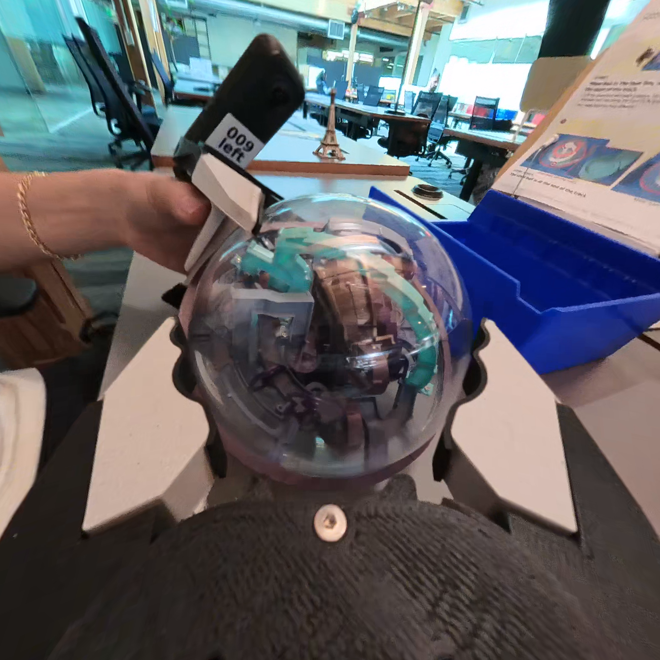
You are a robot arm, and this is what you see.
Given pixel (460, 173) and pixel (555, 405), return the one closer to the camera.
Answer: pixel (555, 405)
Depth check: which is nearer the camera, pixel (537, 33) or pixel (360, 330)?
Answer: pixel (360, 330)
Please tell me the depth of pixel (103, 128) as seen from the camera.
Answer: 412.1 centimetres
